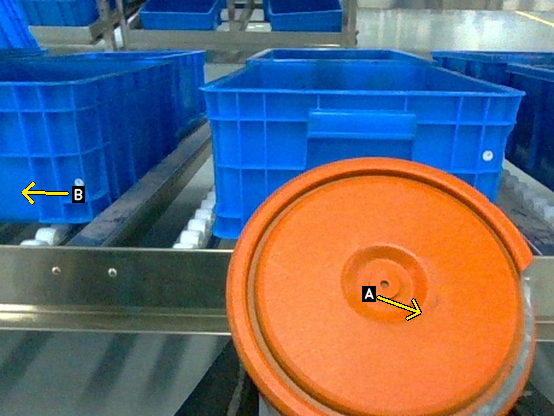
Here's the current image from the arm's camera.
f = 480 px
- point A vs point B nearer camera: Point A
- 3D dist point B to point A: 0.59 metres
